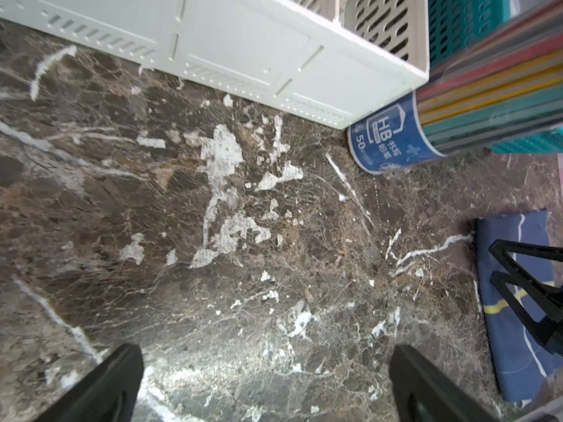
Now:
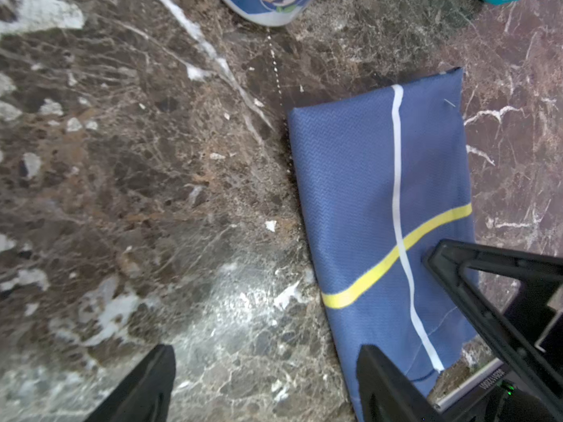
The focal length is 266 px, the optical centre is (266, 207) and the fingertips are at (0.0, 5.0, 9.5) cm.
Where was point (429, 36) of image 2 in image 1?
[457, 173]
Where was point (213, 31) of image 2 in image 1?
[350, 176]
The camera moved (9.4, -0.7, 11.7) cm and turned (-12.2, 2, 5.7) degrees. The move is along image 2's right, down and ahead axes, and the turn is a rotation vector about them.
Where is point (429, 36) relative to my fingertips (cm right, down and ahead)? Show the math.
In image 1: (457, 173)
Lens distortion: small, but non-square pixels can throw off triangulation
Depth by eye ≈ 22.0 cm
Right of the camera ≈ 13.5 cm
Down from the camera ≈ -13.3 cm
From the fingertips = (right, down, depth) - fingertips = (13.5, -13.3, 22.0) - (0.0, 5.0, 9.5) = (13.5, -18.3, 12.5) cm
Between the fingers? no
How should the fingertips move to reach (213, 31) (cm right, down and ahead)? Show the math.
In image 1: (350, 176)
Lens distortion: small
Without the rotation = (350, 176) rotated by (12.2, -2, -5.7) degrees = (337, 109)
Parallax in x = 337 - 213 = 124 px
Pixels from centre = 337 - 266 = 71 px
Depth = (focal length · move right - pixels from centre · move ahead) / parallax = (266 · 9.4 - 71 · 11.7) / 124 = (2500.4 - 830.7) / 124 = 1669.7 / 124 = 13.5 cm
Right of the camera ≈ -2.7 cm
Down from the camera ≈ -8.4 cm
From the fingertips = (right, down, depth) - fingertips = (-2.7, -8.4, 13.5) - (0.0, 5.0, 9.5) = (-2.7, -13.4, 4.0) cm
Between the fingers? no
